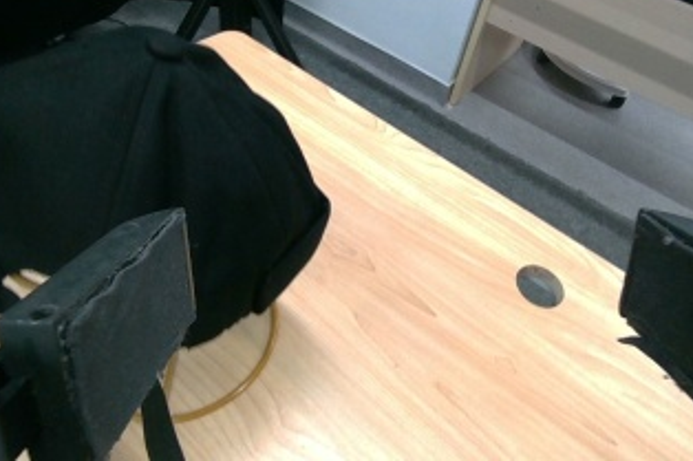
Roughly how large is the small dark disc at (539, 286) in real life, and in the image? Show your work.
Real size ≈ 4.8 cm
Edges: (521, 268), (557, 304)
Size in pixels = √((557 − 521)² + (304 − 268)²) = 51 px
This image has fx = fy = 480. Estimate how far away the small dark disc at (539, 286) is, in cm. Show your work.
Depth = focal length × real size ÷ size in pixels = 480 × 4.8 ÷ 51 = 45.2 cm
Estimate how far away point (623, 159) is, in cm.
162.0
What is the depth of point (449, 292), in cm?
45.9
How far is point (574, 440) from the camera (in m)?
0.38
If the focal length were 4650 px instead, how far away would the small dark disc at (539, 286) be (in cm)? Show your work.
Depth = focal length × real size ÷ size in pixels = 4650 × 4.8 ÷ 51 = 437.6 cm
